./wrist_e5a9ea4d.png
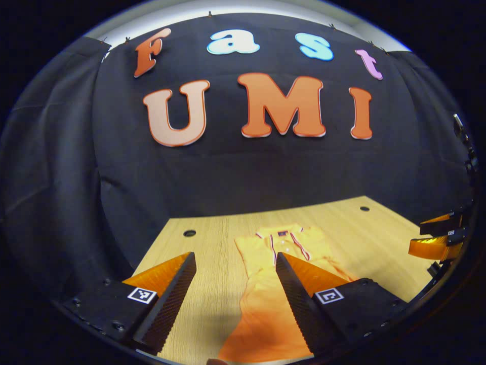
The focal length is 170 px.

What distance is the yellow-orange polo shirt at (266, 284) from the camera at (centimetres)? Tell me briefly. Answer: Estimated at 33.5 cm.
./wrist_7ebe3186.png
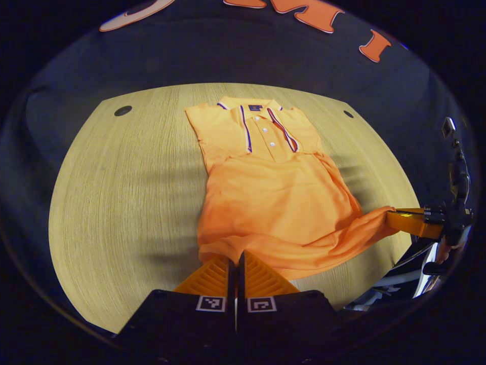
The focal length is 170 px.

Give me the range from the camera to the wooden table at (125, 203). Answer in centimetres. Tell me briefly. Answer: Somewhere near 21.7 cm.
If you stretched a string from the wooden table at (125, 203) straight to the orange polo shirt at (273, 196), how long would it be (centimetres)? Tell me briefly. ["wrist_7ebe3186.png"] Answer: It comes to 25.1 cm.
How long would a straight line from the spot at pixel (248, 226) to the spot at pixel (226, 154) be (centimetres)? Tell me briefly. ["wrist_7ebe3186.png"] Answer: ~15.3 cm
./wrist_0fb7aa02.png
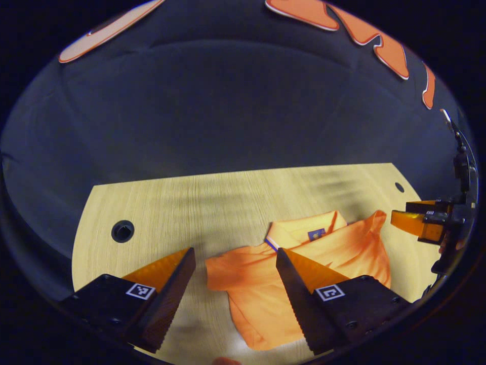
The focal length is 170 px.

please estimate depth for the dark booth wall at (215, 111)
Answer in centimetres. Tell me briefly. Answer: Roughly 21.0 cm from the viewpoint.
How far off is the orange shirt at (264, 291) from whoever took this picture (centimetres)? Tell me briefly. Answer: Roughly 19.4 cm.
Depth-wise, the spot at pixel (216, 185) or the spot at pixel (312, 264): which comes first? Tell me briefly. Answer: The spot at pixel (312, 264) is closer to the camera.
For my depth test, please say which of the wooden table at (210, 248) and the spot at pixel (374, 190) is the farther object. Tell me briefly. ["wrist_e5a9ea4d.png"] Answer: The spot at pixel (374, 190), it's more distant.
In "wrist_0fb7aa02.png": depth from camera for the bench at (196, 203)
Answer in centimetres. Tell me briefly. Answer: It's roughly 30.8 cm from the lens.
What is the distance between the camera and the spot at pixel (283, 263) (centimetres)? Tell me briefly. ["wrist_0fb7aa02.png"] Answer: About 12.4 cm from the camera.
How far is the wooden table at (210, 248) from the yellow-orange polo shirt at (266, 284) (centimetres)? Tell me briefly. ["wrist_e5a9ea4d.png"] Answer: Best guess: 25.6 cm.
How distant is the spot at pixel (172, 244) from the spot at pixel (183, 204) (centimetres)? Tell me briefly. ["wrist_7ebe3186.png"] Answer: Roughly 7.0 cm.
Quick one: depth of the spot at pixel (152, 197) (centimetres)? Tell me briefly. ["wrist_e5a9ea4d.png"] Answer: Maybe 68.5 cm.
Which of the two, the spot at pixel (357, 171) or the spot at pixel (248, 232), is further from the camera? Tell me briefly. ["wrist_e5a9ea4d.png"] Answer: The more distant is the spot at pixel (357, 171).
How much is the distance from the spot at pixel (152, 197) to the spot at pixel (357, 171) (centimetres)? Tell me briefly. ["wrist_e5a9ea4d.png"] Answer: Around 105.6 cm.
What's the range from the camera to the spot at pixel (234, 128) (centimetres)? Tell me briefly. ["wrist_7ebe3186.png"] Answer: About 33.9 cm.
